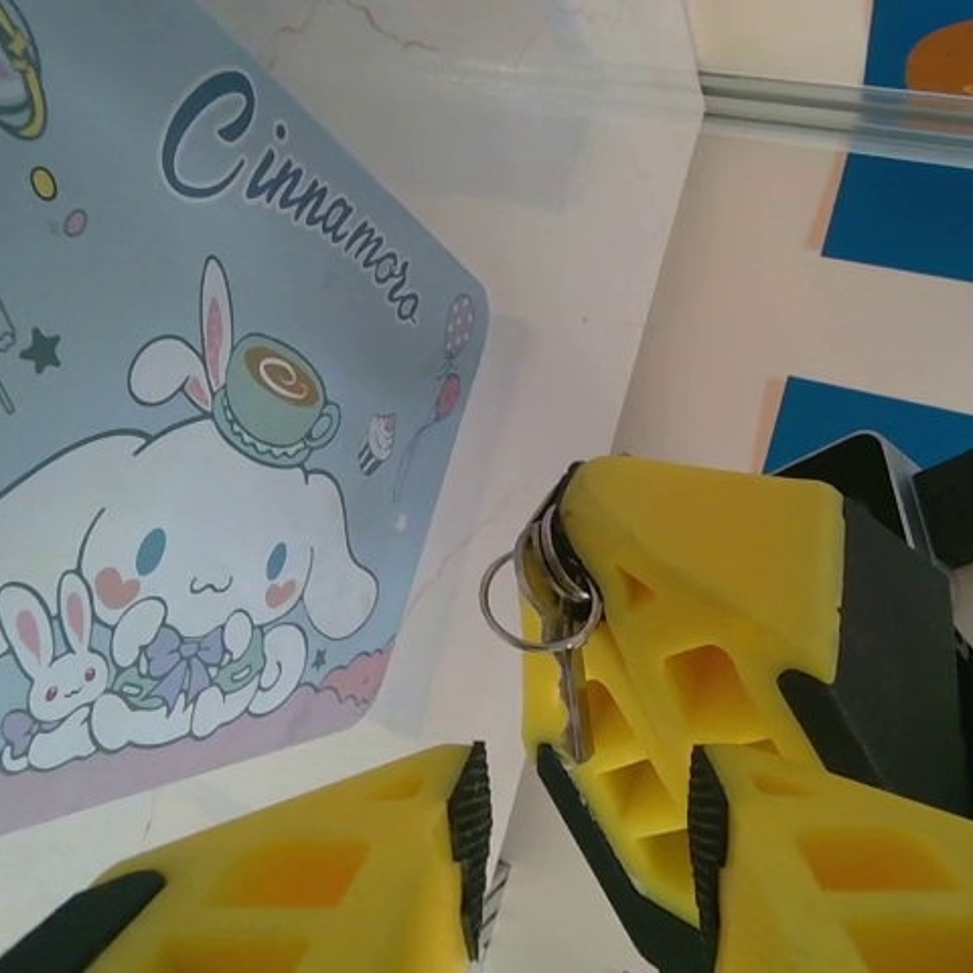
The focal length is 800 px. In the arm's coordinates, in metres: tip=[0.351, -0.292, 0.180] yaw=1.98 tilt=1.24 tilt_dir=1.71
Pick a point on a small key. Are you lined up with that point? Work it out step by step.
Small key: pixel (572, 704)
Spot straight below the gripper: (37, 596)
Gap right in the image ≈ 0.014 m
Gap up in the image ≈ -0.008 m
Image right, in the arm's axes = (cos(yaw), sin(yaw)) = (cos(1.98), sin(1.98)) = (-0.398, 0.917)
Image up, in the arm's axes = (-sin(yaw), cos(yaw)) = (-0.917, -0.398)
Move = gap right × image right + gap up × image up = 0.014 × (-0.398, 0.917) + (-0.008) × (-0.917, -0.398) = (0.002, 0.016) m
New position = tip + move = (0.351, -0.292) + (0.002, 0.016) = (0.353, -0.276) m
Length of the move = √(0.002² + 0.016²) = 0.016 m
Lined up (within 0.02 m)? 0.016 < 0.02, so yes
